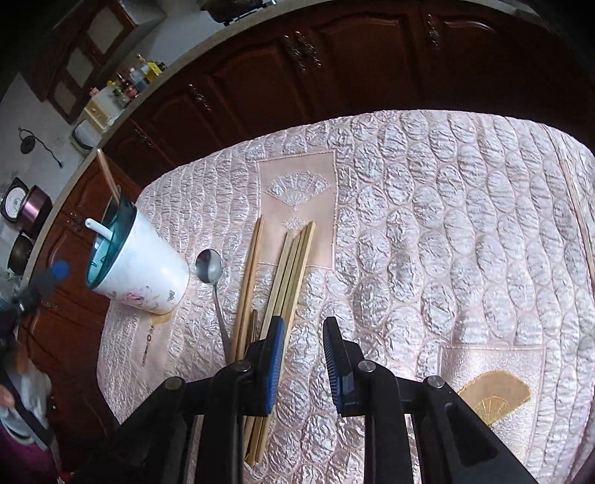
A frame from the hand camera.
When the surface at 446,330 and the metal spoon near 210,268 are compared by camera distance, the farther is the metal spoon near 210,268.
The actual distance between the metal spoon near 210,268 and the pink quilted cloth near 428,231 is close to 24 centimetres.
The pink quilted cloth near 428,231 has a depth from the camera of 19 centimetres.
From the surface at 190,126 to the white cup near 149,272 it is 87 centimetres.
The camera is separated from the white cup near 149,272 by 22 centimetres.
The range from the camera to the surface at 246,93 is 65 centimetres.
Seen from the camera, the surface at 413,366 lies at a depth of 14 centimetres.
